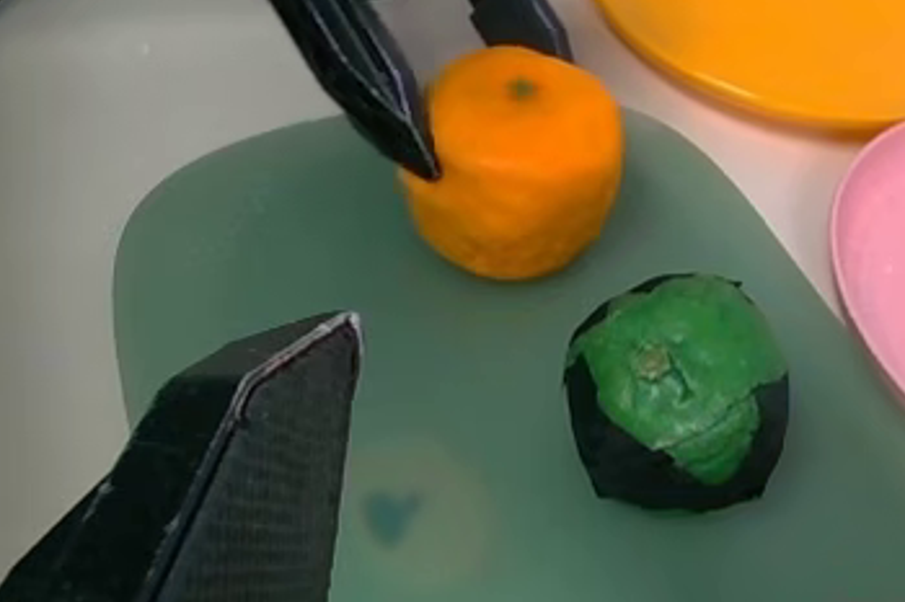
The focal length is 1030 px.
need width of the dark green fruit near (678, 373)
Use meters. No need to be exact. 0.05 m
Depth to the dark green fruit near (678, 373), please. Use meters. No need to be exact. 0.24 m
